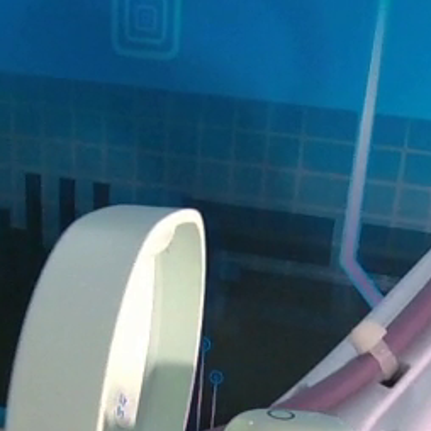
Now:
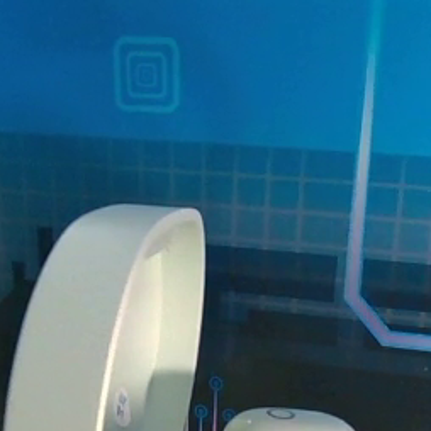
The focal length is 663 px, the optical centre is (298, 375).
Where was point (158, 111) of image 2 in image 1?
[157, 57]
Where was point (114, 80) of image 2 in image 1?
[111, 21]
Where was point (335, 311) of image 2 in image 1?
[330, 275]
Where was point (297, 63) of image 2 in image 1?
[304, 14]
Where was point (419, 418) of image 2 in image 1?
hidden
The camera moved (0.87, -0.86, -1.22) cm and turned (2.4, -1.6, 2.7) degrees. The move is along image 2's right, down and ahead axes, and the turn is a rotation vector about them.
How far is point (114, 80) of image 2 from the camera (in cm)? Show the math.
Same point in image 1: (111, 21)
Lens distortion: small
With the camera's turn undone = (111, 21) rotated by (-2.4, 1.6, -2.7) degrees = (119, 67)
Disparity in y = 67 − 80 = -13 px
Pixels from centre = 67 − 375 = -308 px
Depth = (focal length × move down − pixels from centre × move ahead) ÷ disparity = (663 × (-0.86) − (-308) × (-1.22)) ÷ (-13) = (-570.18 − 375.76) ÷ (-13) = -945.94 ÷ (-13) = 72.8 cm
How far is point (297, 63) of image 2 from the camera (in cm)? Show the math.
Same point in image 1: (304, 14)
Lens distortion: small
With the camera's turn undone = (304, 14) rotated by (-2.4, 1.6, -2.7) degrees = (306, 49)
Disparity in y = 49 − 63 = -14 px
Pixels from centre = 49 − 375 = -326 px
Depth = (focal length × move down − pixels from centre × move ahead) ÷ disparity = (663 × (-0.86) − (-326) × (-1.22)) ÷ (-14) = (-570.18 − 397.72) ÷ (-14) = -967.9 ÷ (-14) = 69.1 cm
